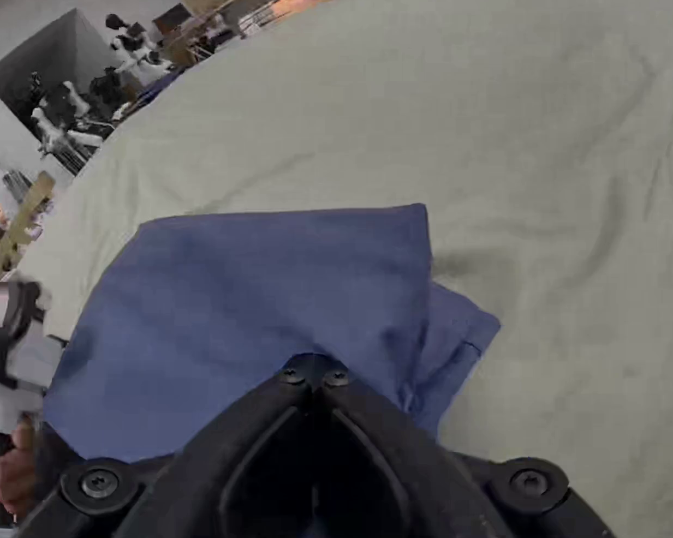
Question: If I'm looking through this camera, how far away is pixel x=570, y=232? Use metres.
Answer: about 0.113m

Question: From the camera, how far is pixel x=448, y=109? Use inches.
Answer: about 7.4in

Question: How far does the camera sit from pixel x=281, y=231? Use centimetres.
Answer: about 17.3cm

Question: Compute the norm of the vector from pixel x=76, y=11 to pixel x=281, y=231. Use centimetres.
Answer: about 563.5cm

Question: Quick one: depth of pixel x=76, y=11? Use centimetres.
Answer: about 227.8cm

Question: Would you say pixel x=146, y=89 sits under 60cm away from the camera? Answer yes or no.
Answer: no

